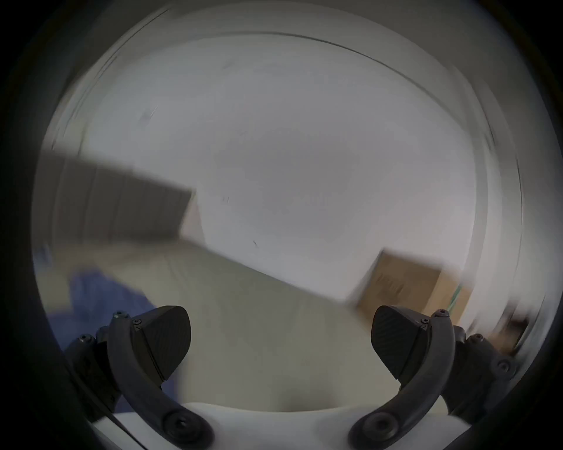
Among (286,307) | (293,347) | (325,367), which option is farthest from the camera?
(286,307)

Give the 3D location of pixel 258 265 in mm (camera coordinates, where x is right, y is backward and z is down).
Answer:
(-169, -1169, 287)

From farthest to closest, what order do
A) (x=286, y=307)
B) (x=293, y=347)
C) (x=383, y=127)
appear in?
(x=383, y=127) > (x=286, y=307) > (x=293, y=347)

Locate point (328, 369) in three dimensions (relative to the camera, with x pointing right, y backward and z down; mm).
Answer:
(150, -390, 465)

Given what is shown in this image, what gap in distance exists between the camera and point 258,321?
54.0 cm

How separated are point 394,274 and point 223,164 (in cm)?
144.7

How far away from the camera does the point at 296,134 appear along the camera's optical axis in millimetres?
1159

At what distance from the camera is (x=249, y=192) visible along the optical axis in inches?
45.98

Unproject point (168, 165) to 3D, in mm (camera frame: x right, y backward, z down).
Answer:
(-985, -1167, -519)

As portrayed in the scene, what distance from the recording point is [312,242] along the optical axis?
1.169 meters

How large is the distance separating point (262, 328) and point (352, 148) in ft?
4.330

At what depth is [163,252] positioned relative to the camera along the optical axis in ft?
2.255

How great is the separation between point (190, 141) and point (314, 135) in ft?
3.406

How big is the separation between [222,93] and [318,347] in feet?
6.356

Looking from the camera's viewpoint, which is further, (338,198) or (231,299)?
(338,198)

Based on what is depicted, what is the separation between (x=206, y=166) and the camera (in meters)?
1.167

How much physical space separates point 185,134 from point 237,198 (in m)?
0.805

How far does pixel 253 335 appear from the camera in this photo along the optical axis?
1.489 ft

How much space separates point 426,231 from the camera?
1154mm

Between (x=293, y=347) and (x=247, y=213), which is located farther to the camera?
(x=247, y=213)

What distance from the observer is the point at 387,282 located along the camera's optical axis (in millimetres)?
931

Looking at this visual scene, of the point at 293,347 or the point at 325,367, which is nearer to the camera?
the point at 325,367

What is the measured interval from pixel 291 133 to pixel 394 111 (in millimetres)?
1115
